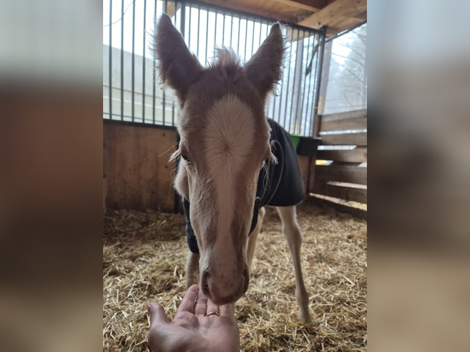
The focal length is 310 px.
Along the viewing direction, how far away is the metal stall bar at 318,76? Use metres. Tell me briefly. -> Estimated at 2.47 metres.
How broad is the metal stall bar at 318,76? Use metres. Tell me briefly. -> It measures about 0.03 metres.
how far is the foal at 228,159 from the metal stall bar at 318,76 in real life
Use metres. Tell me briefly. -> approx 2.15 metres
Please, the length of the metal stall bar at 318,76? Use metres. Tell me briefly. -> Probably 0.86 metres.
